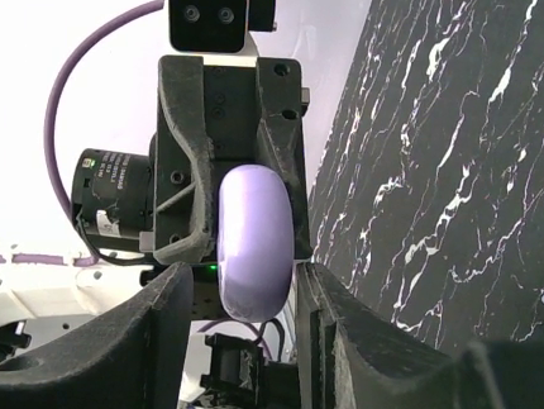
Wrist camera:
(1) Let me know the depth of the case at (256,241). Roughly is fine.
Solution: Around 14 cm
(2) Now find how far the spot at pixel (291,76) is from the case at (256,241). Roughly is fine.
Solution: Around 13 cm
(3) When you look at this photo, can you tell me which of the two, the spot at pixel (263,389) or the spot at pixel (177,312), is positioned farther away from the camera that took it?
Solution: The spot at pixel (263,389)
